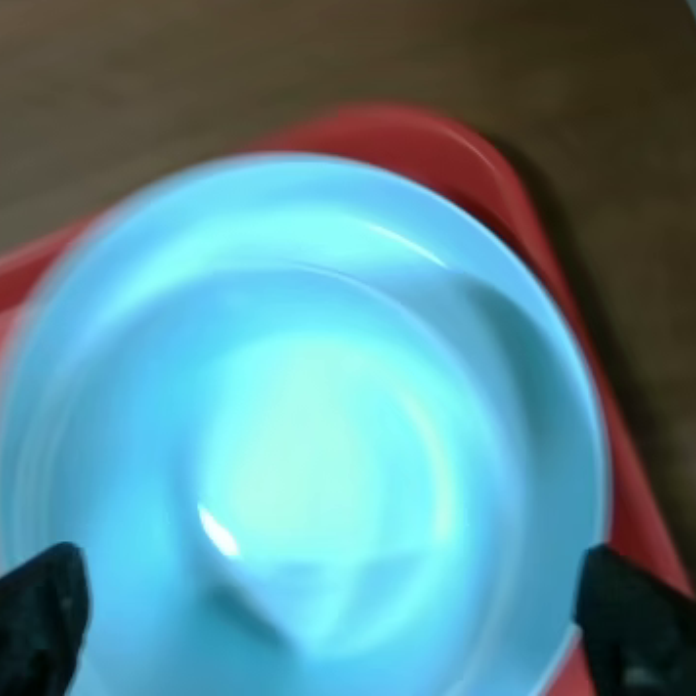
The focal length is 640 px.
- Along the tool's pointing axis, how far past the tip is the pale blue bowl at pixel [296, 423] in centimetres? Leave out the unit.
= 9.7
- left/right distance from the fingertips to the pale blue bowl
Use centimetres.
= left 1.2
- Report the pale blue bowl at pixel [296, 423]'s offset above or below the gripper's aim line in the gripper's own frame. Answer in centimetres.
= down 3.3
